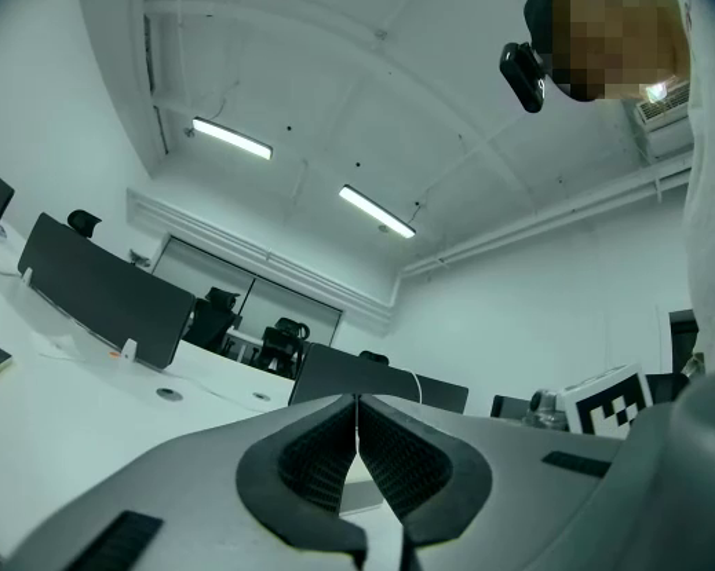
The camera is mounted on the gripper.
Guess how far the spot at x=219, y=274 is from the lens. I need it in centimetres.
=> 329.6 centimetres
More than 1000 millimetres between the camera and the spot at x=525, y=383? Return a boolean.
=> True
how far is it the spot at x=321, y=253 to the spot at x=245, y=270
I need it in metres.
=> 1.435 metres
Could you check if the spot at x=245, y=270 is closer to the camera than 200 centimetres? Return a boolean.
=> False
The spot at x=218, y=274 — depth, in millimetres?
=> 3288 millimetres
